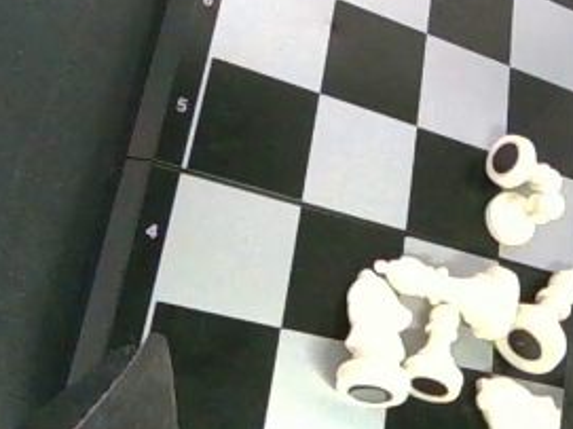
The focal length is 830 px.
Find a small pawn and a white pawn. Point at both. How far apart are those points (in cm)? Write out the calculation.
Small pawn: at (436, 377), depth ~ 20.3 cm
White pawn: at (375, 381), depth ~ 19.4 cm
Difference in the image plane ~ 1.5 cm
Depth difference = 20.3 - 19.4 = 0.9 cm
Distance = sqrt(difference in the image plane**2 + depth difference**2) = sqrt(1.5**2 + 0.9**2) = 1.7 cm
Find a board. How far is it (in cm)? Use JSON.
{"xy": [379, 11], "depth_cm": 25.0}
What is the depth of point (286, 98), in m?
0.23
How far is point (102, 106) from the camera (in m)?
0.22
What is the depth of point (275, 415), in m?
0.20
